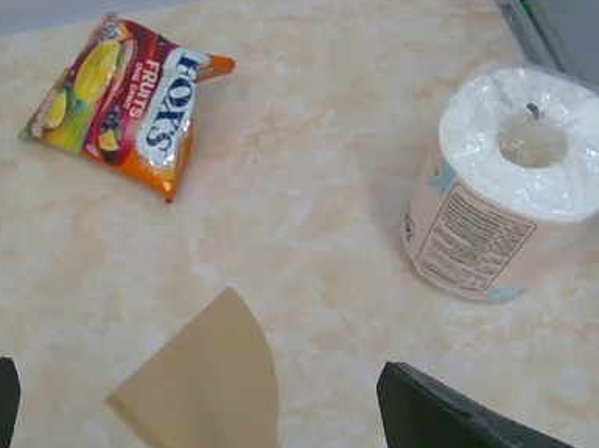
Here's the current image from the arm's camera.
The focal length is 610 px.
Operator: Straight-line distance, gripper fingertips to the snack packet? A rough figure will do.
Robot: 36 cm
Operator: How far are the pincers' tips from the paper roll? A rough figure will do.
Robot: 28 cm
